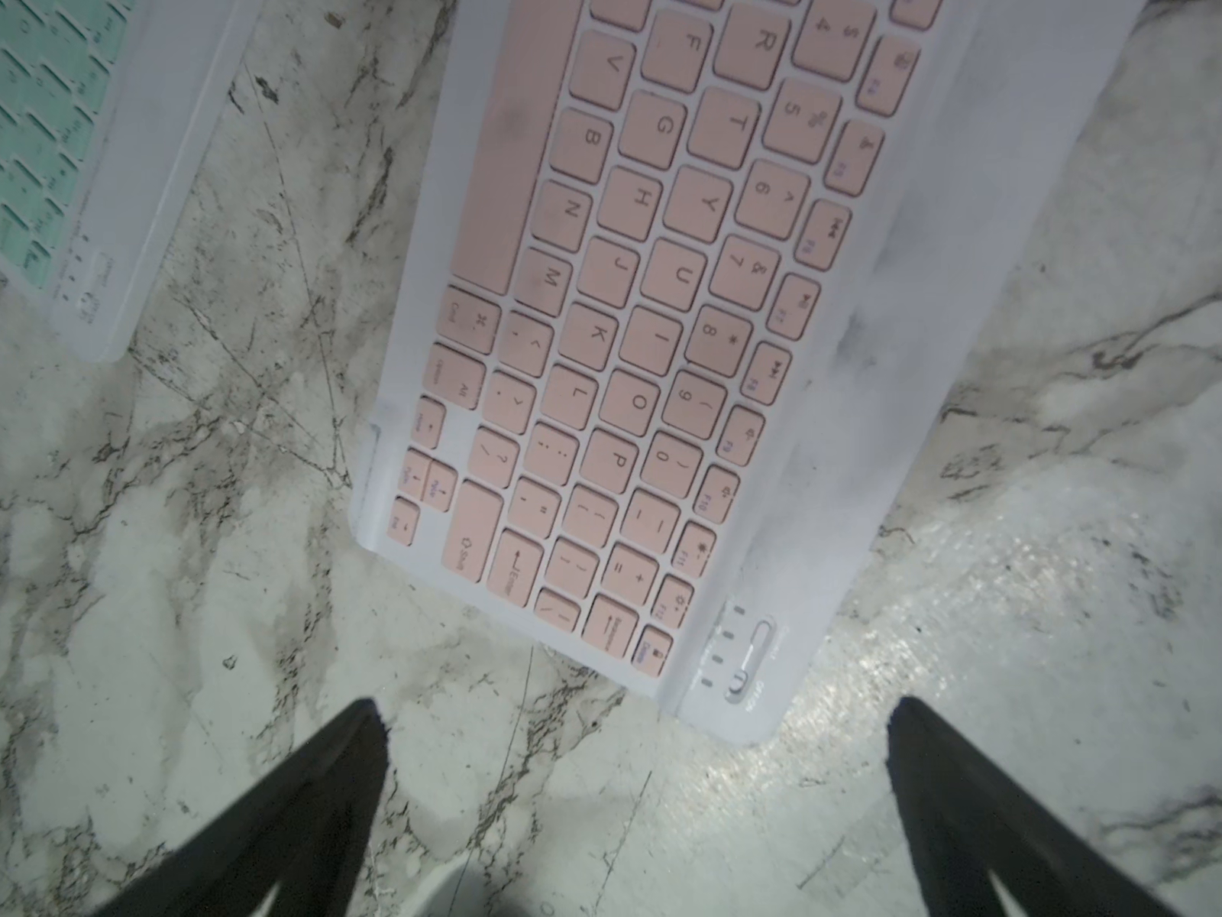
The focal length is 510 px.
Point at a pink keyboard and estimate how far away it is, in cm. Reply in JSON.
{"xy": [687, 128], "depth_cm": 13.6}
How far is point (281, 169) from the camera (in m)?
0.165
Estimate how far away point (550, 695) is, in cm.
17.4
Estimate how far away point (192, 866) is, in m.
0.061
